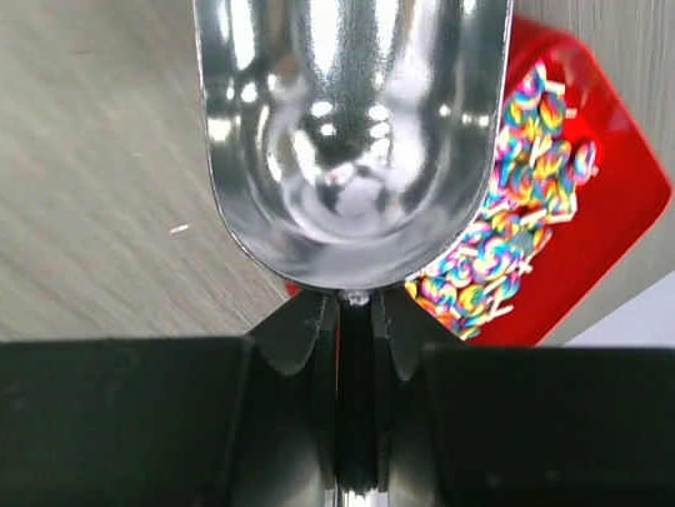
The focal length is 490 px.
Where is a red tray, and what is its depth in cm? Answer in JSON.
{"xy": [628, 197], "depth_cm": 32.9}
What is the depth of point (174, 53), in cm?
19.1
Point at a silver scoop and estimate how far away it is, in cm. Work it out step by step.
Position in the image: (353, 28)
Endpoints: (203, 100), (499, 100)
Size in the image = 499 − 203 = 296 px
Actual size ≈ 6.6 cm
Distance = focal length × actual size / size in the image = 490 × 6.6 / 296 = 10.9 cm
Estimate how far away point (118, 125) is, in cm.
19.6
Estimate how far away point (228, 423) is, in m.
0.04
